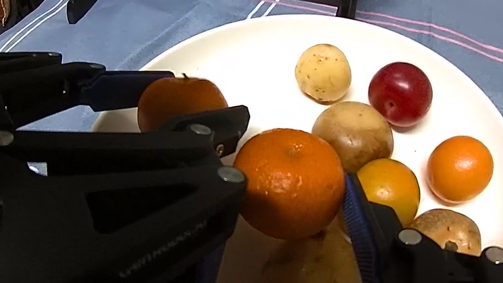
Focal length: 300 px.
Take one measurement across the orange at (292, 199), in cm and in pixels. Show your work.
Actual size ~ 4.1 cm
Edges: (282, 128), (298, 238)
Size in pixels = sqrt((298 - 282)**2 + (238 - 128)**2) = 111 px
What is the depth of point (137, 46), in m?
0.24
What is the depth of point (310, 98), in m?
0.21
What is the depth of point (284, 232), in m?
0.10
